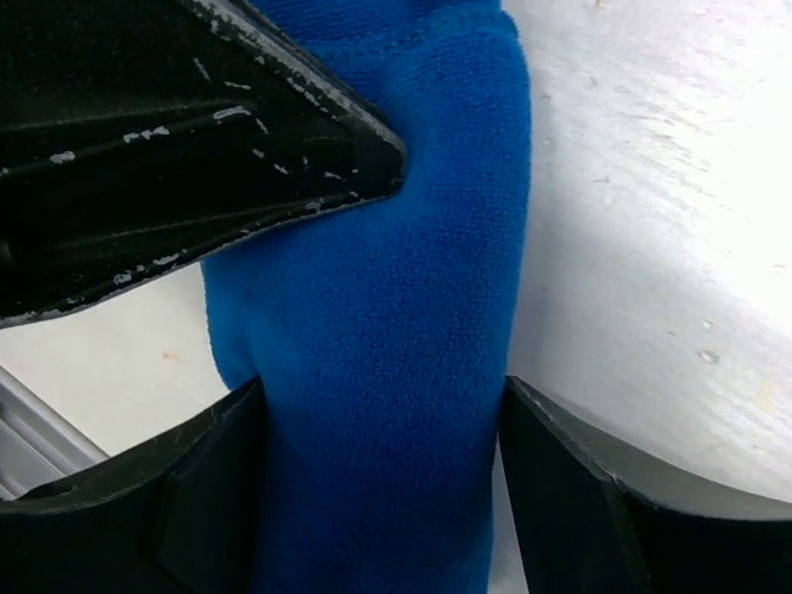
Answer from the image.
* **the blue cloth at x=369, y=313 separation from fingertips:** 3.9 cm
